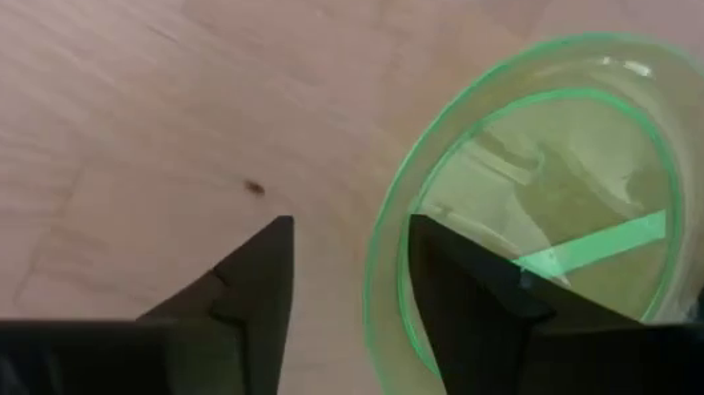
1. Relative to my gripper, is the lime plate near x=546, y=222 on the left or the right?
right
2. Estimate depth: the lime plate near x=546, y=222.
about 169 mm
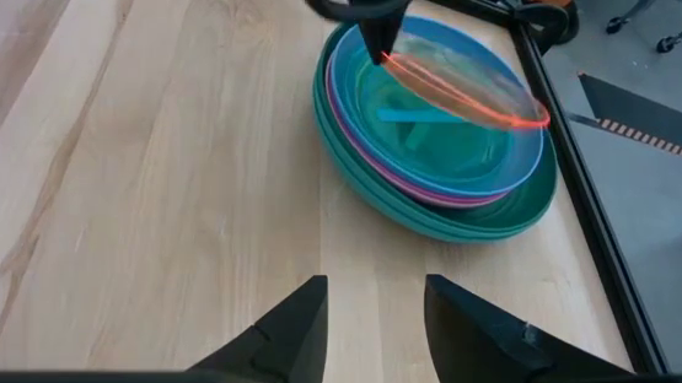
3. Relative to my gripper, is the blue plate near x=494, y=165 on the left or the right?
right
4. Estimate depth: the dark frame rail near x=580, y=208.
about 439 mm
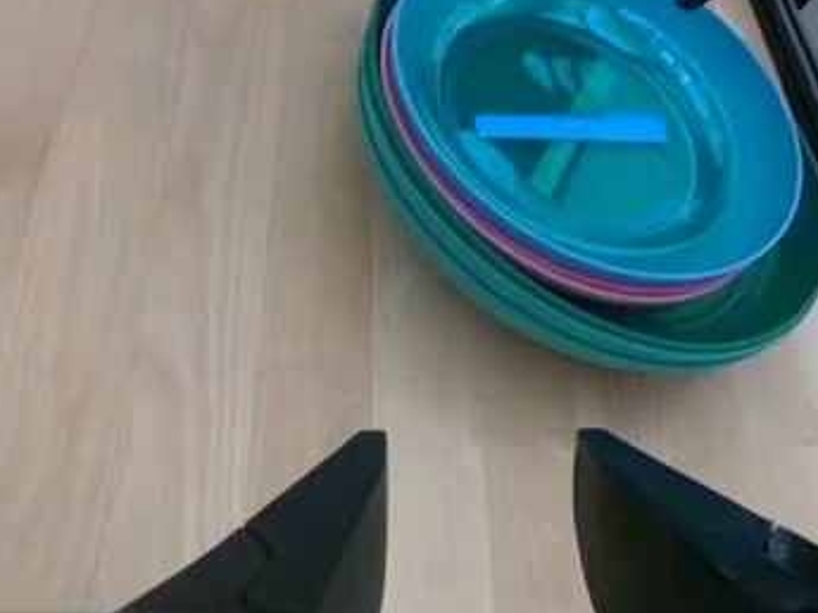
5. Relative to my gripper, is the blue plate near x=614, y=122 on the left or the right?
right
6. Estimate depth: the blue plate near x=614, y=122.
about 362 mm
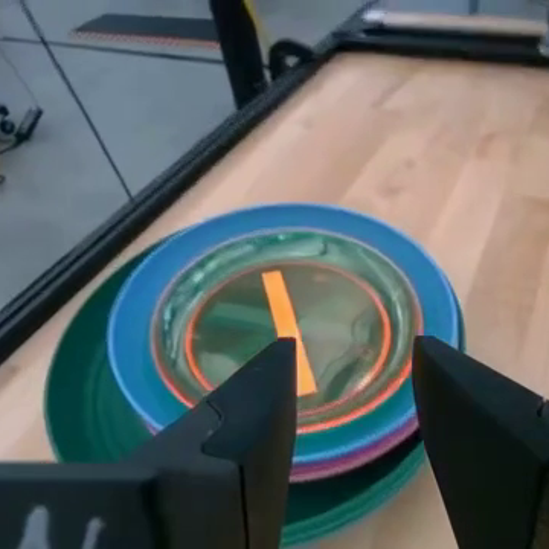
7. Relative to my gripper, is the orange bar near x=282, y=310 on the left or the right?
left
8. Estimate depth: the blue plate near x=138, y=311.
about 287 mm
